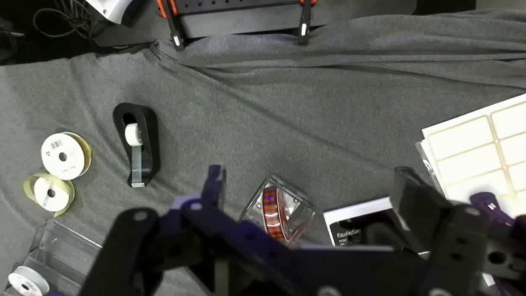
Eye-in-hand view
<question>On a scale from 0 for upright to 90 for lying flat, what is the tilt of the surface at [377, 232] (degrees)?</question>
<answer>Roughly 2 deg</answer>
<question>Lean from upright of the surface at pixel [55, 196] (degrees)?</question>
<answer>Roughly 87 deg</answer>
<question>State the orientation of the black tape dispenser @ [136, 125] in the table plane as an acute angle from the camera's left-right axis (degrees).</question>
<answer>Roughly 81 deg</answer>
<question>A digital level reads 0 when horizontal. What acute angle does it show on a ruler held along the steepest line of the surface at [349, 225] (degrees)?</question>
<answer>Roughly 6 deg</answer>
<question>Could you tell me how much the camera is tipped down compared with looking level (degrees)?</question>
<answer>Roughly 77 deg</answer>
